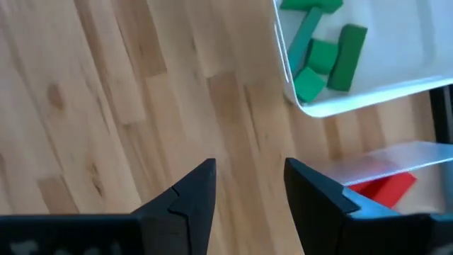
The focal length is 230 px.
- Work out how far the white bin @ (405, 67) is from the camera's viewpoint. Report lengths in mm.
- 285 mm
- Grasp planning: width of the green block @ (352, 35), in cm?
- 2.4 cm
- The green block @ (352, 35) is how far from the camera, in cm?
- 26.6 cm
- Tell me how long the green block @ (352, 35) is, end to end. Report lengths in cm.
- 7.5 cm
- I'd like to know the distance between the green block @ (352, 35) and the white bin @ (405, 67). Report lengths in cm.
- 8.6 cm
